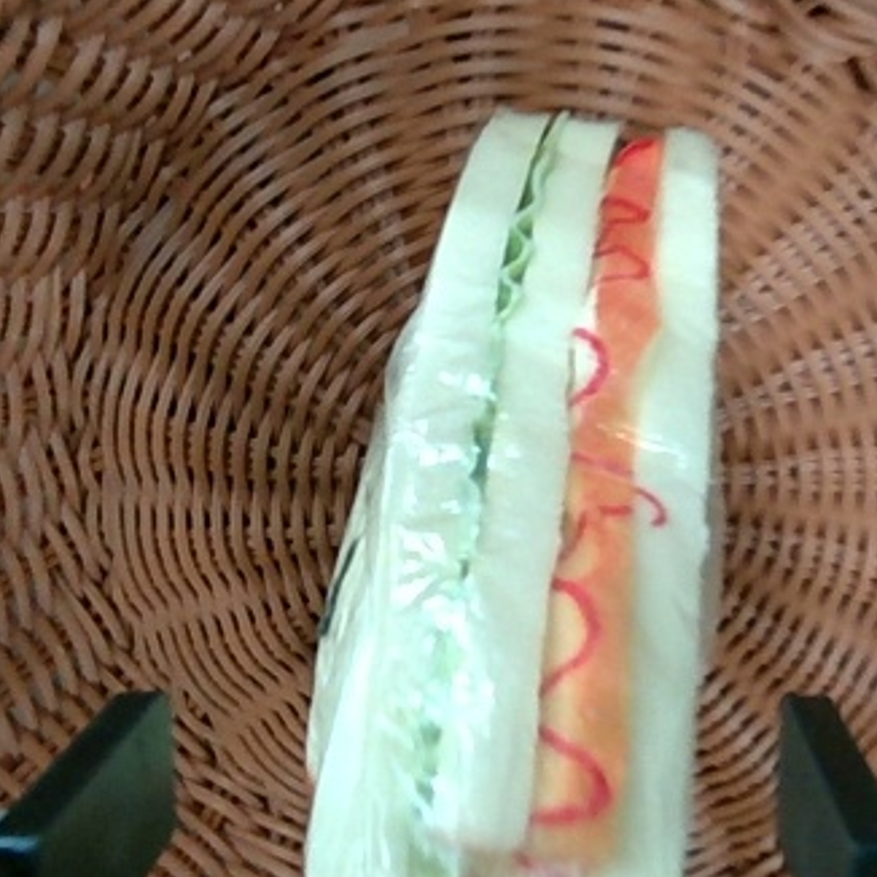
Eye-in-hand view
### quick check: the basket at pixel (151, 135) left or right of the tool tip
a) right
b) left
b

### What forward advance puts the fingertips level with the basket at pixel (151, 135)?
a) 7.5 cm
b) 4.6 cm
a

